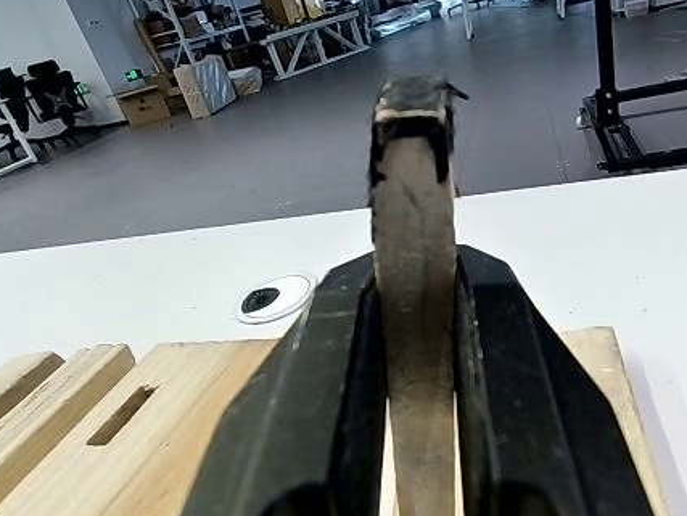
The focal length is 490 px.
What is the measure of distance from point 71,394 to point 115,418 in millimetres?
56

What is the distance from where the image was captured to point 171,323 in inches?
14.84

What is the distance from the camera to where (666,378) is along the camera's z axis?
0.20 metres

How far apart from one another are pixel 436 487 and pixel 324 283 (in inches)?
1.78

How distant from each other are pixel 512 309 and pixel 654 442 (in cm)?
15.3

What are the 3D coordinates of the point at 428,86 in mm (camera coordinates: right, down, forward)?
(13, -27, 74)

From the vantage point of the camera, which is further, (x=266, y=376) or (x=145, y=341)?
(x=145, y=341)

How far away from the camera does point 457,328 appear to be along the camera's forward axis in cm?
7.6

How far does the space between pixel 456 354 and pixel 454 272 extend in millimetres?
13

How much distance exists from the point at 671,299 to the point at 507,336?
223 mm

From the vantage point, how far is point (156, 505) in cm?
19.8

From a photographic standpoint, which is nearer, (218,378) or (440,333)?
(440,333)

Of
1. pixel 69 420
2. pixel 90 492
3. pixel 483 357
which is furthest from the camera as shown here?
pixel 69 420

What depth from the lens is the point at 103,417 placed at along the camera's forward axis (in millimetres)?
259

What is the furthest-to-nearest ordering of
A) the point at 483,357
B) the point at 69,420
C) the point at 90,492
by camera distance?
1. the point at 69,420
2. the point at 90,492
3. the point at 483,357

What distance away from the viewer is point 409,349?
0.08m

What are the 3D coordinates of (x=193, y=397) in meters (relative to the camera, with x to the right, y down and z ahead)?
(-0.069, 0.066, 0.247)

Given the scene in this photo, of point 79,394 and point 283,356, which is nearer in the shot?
point 283,356

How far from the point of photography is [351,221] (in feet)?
1.44

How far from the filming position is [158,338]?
36.3 centimetres

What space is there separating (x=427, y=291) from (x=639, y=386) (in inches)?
6.80

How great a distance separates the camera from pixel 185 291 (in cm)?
41.5

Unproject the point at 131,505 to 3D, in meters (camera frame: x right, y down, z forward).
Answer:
(-0.079, 0.093, 0.202)
